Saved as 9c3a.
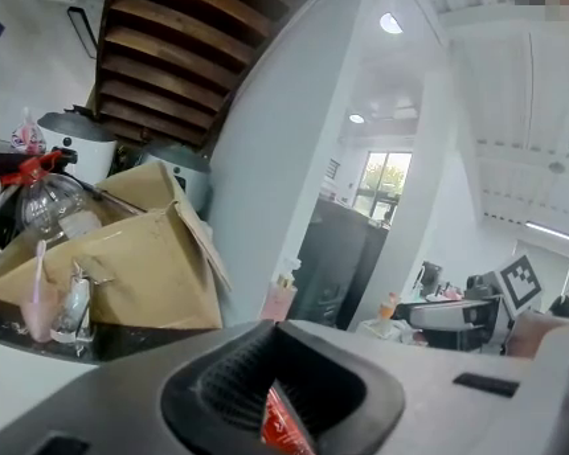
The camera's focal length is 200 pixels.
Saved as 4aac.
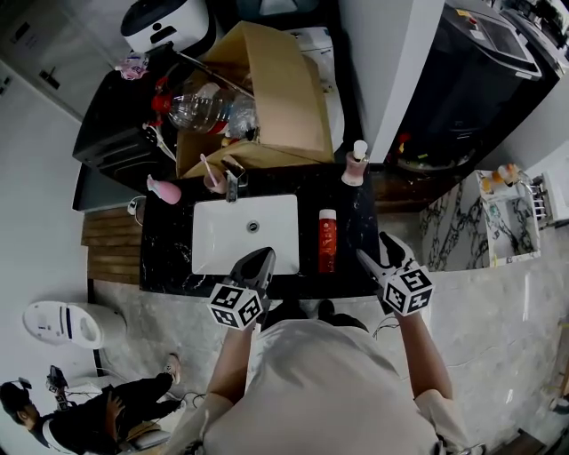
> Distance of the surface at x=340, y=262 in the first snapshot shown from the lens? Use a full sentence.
The range from the camera to the surface at x=340, y=262 in the first snapshot shown is 118.7 centimetres.
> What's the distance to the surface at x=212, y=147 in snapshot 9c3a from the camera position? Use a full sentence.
The surface at x=212, y=147 in snapshot 9c3a has a depth from the camera of 229.0 centimetres.
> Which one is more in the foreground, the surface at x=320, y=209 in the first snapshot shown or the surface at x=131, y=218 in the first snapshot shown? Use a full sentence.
When the surface at x=320, y=209 in the first snapshot shown and the surface at x=131, y=218 in the first snapshot shown are compared by distance to the camera, the closer is the surface at x=131, y=218 in the first snapshot shown.
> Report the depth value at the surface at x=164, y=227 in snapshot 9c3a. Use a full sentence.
The camera is separated from the surface at x=164, y=227 in snapshot 9c3a by 32.6 centimetres.
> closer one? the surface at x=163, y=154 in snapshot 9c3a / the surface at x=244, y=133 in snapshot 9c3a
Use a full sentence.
Depth-wise, of the surface at x=163, y=154 in snapshot 9c3a and the surface at x=244, y=133 in snapshot 9c3a, the nearer is the surface at x=163, y=154 in snapshot 9c3a.
